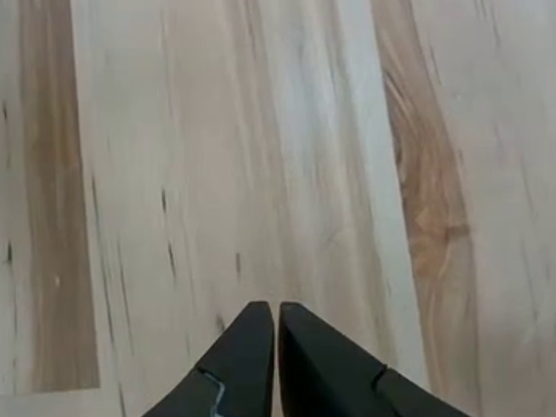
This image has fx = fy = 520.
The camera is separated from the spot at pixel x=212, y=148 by 6 in.
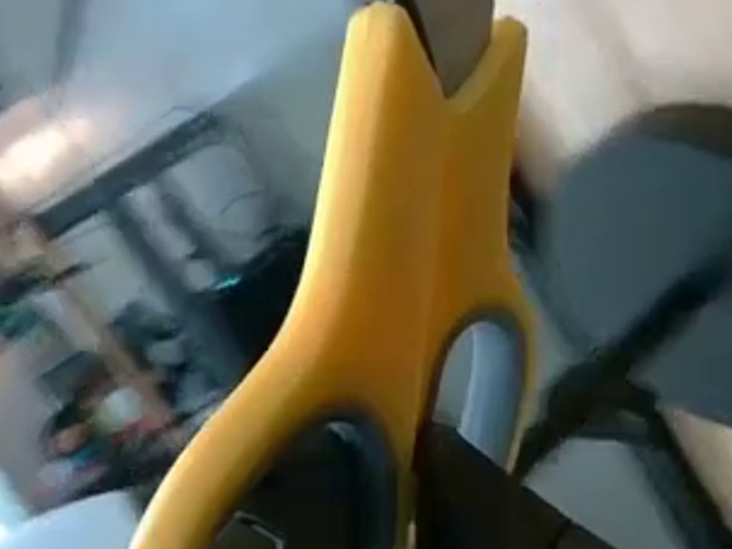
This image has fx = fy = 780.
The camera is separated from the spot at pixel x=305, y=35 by 89 in.
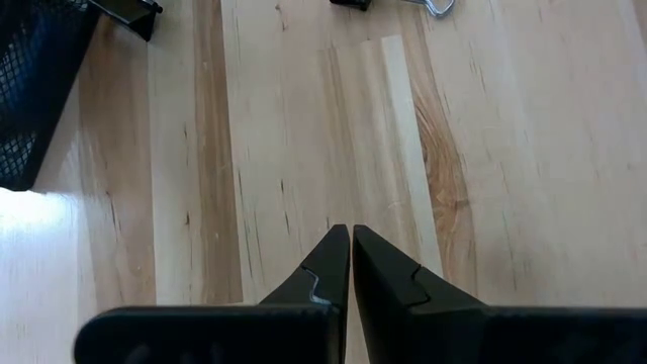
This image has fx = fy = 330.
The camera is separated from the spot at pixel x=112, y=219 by 7 in.
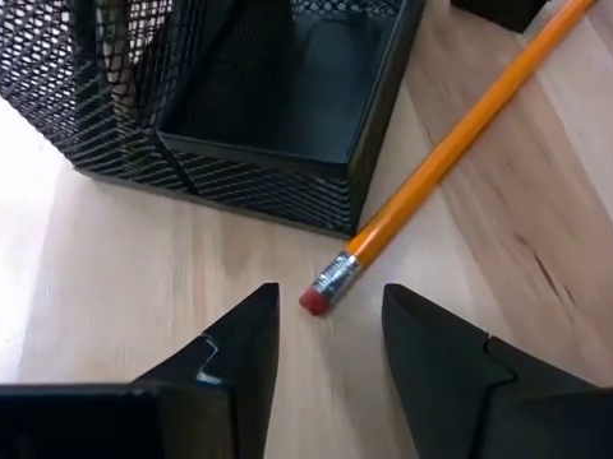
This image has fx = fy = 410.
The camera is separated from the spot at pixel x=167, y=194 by 6 in.
